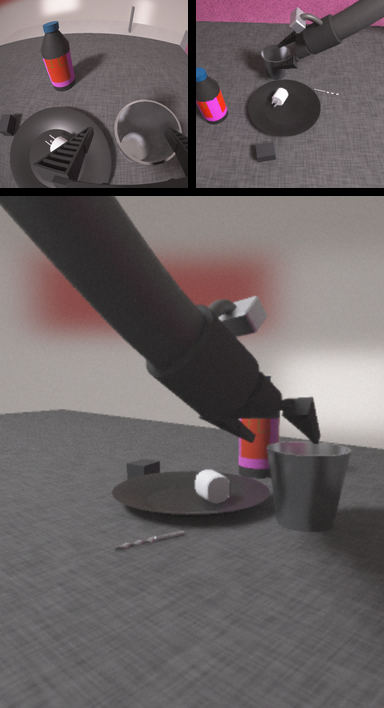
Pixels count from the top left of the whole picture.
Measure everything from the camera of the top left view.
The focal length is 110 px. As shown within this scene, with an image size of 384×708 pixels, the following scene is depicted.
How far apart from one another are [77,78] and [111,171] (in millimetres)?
226

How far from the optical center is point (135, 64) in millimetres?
326

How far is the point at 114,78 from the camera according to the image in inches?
11.34

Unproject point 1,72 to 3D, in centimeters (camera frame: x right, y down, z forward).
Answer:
(-38.5, -8.2, 36.2)

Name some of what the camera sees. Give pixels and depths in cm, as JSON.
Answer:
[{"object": "plate", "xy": [37, 147], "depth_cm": 18.3}, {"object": "bottle", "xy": [57, 57], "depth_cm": 20.4}, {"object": "block", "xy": [7, 125], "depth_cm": 19.2}, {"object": "cup", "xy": [145, 132], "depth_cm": 17.9}]

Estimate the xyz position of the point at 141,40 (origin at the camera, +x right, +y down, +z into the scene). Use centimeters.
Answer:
(20.2, -24.6, 44.9)

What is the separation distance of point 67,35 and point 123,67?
360mm

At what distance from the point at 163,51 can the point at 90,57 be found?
30.3cm

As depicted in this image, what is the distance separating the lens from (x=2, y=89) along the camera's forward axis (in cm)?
30.0

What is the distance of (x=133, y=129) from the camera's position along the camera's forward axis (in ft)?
0.609

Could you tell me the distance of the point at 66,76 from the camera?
0.809 feet

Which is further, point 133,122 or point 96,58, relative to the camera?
point 96,58

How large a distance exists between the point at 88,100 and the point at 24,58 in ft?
1.156

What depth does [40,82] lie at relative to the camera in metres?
0.299

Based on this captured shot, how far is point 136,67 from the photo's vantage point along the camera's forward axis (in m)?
0.317

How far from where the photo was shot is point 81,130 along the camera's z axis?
7.72 inches
